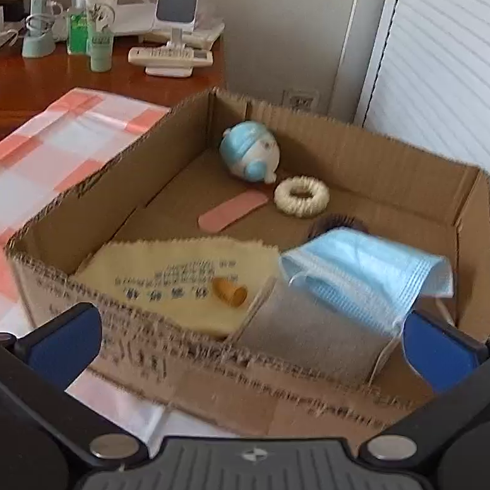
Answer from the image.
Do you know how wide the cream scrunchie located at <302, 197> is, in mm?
about 46 millimetres
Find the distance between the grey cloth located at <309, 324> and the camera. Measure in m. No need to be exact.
about 0.26 metres
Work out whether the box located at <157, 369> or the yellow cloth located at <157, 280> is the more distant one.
the yellow cloth
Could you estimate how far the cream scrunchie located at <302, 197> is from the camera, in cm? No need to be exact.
about 39 centimetres
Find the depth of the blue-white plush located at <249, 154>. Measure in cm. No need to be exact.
about 38 centimetres
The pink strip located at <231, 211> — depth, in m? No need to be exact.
about 0.37 metres
